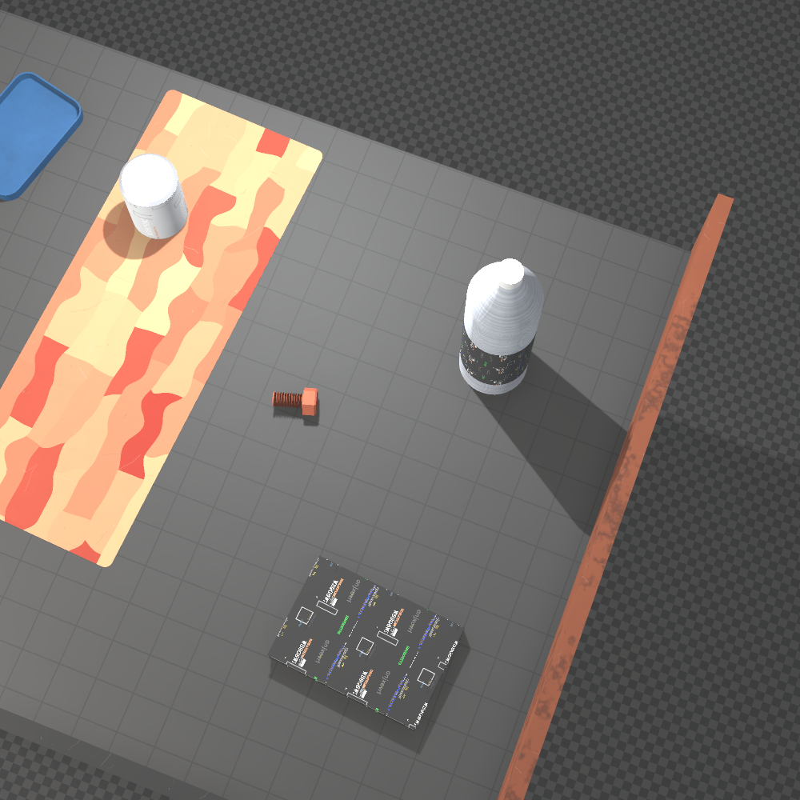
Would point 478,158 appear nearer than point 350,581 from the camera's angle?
No

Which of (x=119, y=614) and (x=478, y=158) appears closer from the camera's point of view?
(x=119, y=614)

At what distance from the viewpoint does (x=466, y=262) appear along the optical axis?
2022 mm

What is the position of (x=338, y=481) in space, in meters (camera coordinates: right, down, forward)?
(-0.078, 0.102, 1.934)

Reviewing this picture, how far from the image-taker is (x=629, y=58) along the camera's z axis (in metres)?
3.072

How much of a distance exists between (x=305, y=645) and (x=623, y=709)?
39.92 inches

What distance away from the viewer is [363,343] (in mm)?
1988

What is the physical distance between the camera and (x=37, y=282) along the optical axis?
201.2cm

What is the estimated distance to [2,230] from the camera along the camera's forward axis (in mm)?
2034

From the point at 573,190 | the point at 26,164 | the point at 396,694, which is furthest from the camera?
the point at 573,190

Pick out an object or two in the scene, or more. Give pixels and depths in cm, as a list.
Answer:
- tray (32, 130): 207.3 cm
- can (154, 196): 192.8 cm

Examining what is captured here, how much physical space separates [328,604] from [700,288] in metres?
0.586

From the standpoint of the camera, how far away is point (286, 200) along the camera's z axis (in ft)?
6.714

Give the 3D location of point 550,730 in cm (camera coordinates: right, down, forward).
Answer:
(26.2, 57.6, 268.5)

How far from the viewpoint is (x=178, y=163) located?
2.062 metres

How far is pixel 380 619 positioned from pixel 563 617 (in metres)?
0.220

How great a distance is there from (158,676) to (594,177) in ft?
4.995

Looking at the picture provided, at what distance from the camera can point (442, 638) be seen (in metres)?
1.854
